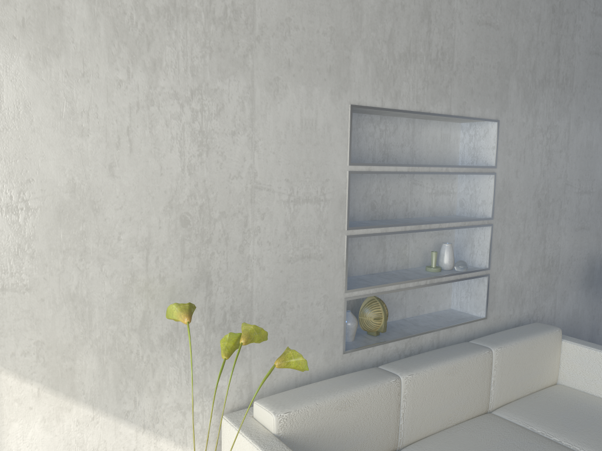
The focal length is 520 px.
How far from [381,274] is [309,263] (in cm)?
59

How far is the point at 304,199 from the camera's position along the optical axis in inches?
75.1

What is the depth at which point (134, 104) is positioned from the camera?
60.1 inches

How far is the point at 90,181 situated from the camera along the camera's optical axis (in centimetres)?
148

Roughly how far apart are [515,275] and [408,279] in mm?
767

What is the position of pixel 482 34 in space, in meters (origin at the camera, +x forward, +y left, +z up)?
(2.38, -0.83, 0.87)

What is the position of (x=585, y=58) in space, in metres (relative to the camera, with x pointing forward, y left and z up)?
(2.89, -1.58, 0.93)

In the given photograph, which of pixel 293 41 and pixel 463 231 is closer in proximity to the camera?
pixel 293 41

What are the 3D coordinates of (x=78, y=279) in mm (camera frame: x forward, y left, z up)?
(1488, 635, -154)

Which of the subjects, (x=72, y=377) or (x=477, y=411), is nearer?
(x=72, y=377)

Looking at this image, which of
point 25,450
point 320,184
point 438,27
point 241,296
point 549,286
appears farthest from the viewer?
point 549,286

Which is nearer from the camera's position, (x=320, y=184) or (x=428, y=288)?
(x=320, y=184)

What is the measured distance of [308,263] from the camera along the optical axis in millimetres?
1949

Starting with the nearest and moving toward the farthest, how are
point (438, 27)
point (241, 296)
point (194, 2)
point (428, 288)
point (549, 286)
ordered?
point (194, 2) < point (241, 296) < point (438, 27) < point (428, 288) < point (549, 286)

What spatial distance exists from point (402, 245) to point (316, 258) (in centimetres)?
71

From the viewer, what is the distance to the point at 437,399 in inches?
82.3

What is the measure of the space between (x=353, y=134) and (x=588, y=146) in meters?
1.61

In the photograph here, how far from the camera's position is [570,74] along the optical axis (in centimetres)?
283

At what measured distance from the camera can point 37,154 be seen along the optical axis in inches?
54.9

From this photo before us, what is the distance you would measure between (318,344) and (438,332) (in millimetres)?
706

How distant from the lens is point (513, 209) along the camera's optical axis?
8.73ft

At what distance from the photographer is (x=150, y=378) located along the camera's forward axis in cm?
164

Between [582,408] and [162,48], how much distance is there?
2280 mm
